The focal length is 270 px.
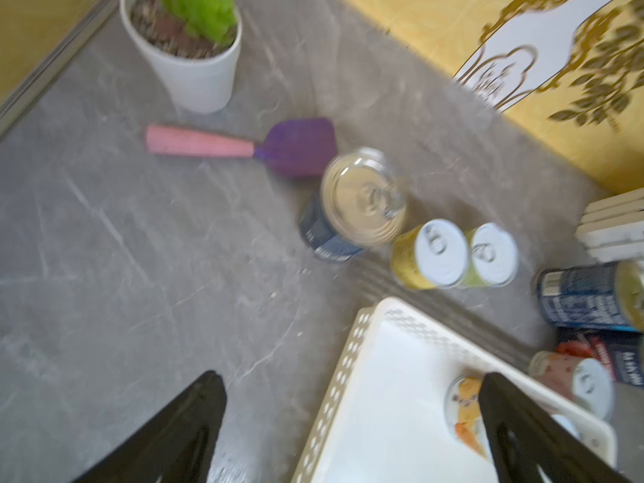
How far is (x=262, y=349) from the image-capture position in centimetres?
29.5

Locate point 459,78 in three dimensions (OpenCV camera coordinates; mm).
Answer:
(250, -276, 457)

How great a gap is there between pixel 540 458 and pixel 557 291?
0.422 metres

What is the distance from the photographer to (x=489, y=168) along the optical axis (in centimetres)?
43.1

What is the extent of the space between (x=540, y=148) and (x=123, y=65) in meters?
0.661

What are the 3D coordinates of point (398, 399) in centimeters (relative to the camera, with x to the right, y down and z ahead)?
(9.3, 17.5, 31.8)

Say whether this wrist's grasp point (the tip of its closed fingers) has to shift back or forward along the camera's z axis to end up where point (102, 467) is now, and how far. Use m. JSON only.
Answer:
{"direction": "back", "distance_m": 0.031}

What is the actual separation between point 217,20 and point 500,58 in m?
0.440

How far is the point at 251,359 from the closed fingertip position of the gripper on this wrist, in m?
0.220

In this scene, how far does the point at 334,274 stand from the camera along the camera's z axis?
329 millimetres

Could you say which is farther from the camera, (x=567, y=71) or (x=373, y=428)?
(x=567, y=71)

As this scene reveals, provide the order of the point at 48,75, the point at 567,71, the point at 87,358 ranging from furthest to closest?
the point at 567,71 → the point at 48,75 → the point at 87,358

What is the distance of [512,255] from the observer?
0.328m

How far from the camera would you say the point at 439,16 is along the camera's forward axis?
0.399 metres

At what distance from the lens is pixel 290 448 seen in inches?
11.19

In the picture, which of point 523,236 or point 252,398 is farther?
point 523,236

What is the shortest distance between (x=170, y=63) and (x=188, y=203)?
12.2cm

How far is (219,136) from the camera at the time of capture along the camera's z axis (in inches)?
11.87

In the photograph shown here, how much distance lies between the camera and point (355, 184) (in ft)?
0.774

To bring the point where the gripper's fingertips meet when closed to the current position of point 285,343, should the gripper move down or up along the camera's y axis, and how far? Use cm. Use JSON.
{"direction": "down", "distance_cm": 5.5}

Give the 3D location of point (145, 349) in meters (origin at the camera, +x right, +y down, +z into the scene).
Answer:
(-0.162, 0.094, 0.271)

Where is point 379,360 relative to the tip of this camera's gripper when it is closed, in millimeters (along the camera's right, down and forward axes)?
(60, 84, 224)

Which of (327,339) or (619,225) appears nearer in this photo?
(327,339)

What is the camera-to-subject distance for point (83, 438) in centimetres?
25.0

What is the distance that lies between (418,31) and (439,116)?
0.140 metres

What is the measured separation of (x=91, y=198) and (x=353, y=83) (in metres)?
0.340

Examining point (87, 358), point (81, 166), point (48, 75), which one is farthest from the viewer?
point (48, 75)
